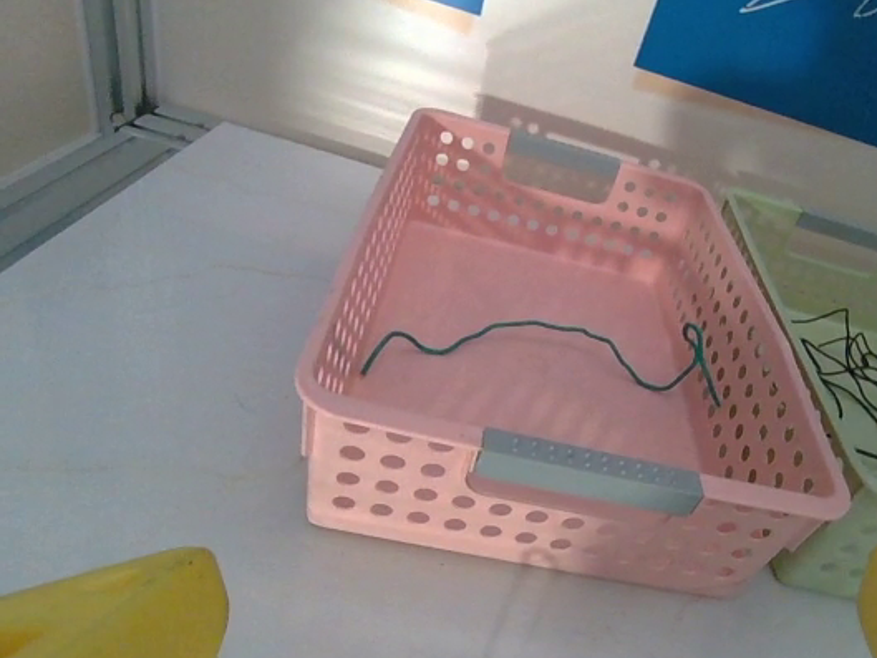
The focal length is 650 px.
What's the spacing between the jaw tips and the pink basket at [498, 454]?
Something like 12.0 cm.
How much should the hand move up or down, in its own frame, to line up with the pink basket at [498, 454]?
The gripper should go 5.5 cm down.
